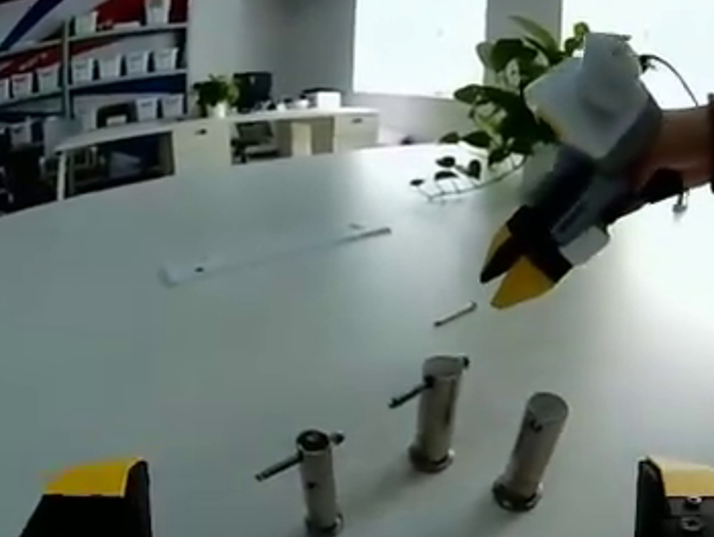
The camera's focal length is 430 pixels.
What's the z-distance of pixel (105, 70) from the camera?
3.832 m
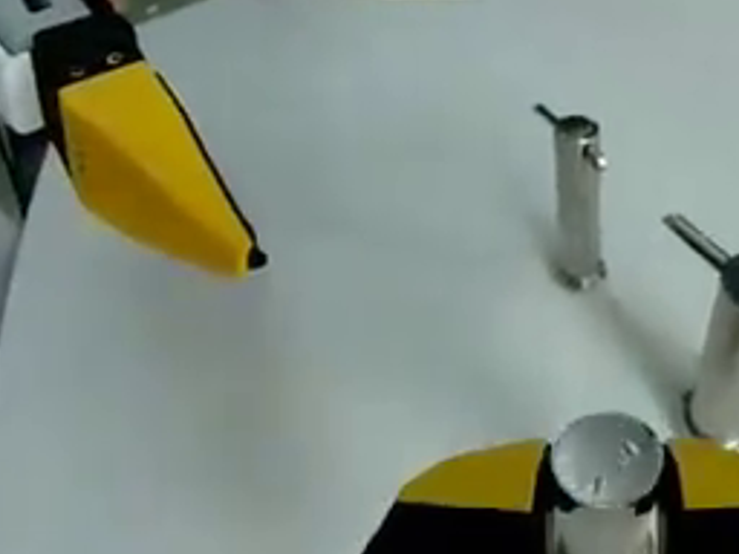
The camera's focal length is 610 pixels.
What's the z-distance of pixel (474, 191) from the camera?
0.246 m
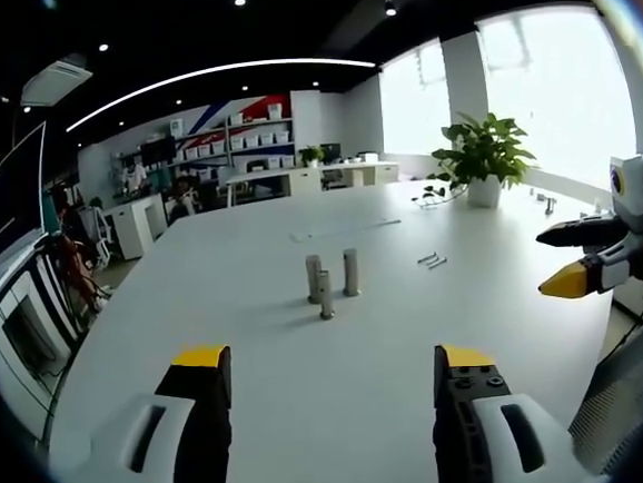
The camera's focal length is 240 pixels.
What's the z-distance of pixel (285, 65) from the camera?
3.808 m
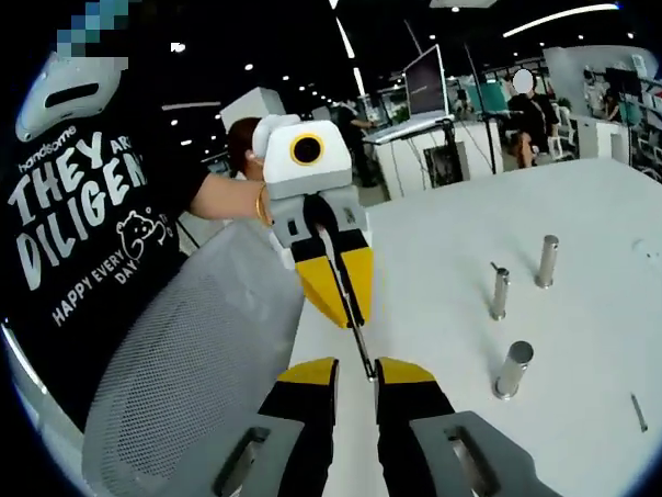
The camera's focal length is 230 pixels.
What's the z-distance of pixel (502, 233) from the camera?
0.304 m
